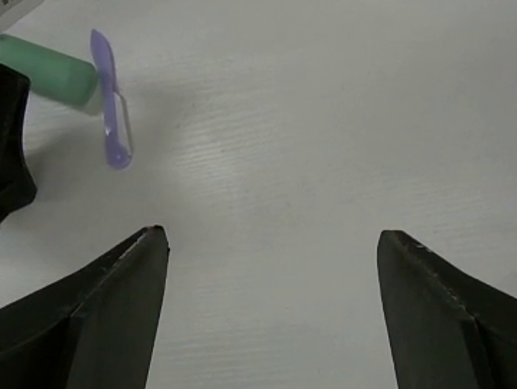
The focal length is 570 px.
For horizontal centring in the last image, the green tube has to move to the right.
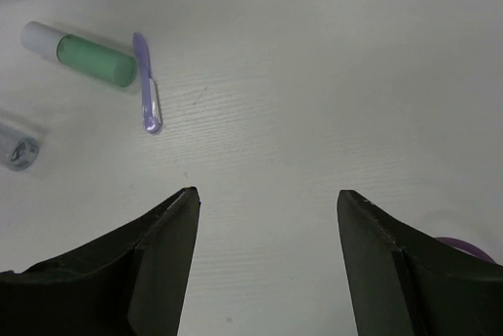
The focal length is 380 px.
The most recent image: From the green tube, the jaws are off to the right as seen in the photo.
